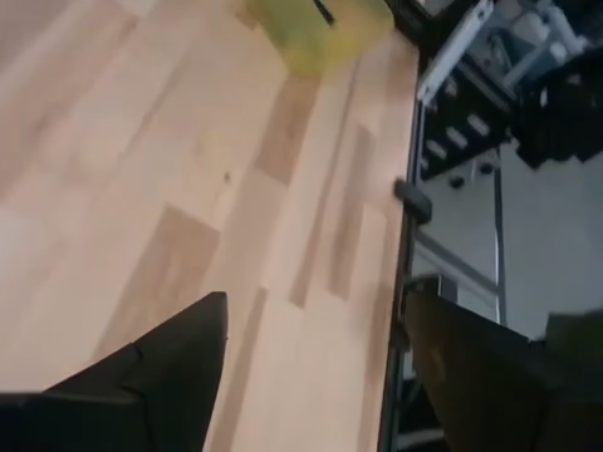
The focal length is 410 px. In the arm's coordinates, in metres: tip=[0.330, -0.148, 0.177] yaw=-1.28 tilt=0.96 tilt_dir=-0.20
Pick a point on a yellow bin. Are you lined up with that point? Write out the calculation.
Yellow bin: at (320, 30)
Where the gripper would land if lowered straight down: (134, 372)
Gap right in the image: about 0.110 m
Gap up in the image: about 0.318 m
Image right, in the arm's axes = (cos(yaw), sin(yaw)) = (cos(-1.28), sin(-1.28)) = (0.287, -0.958)
Image up, in the arm's axes = (-sin(yaw), cos(yaw)) = (0.958, 0.287)
Move = gap right * image right + gap up * image up = 0.110 * (0.287, -0.958) + 0.318 * (0.958, 0.287) = (0.336, -0.014) m
Goal = tip + move = (0.330, -0.148) + (0.336, -0.014) = (0.666, -0.162) m
Length of the move = sqrt(0.336^2 + (-0.014)^2) = 0.336 m
Lined up (within 0.02 m)? 0.336 >= 0.02, so no
